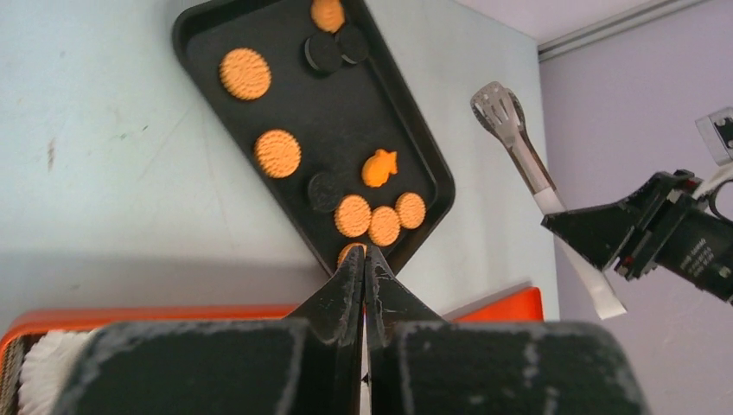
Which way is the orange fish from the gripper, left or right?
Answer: right
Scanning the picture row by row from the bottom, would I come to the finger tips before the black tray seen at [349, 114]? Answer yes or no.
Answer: Yes
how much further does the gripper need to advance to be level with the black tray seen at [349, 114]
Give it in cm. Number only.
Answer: 29.2
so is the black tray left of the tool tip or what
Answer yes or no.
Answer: Yes
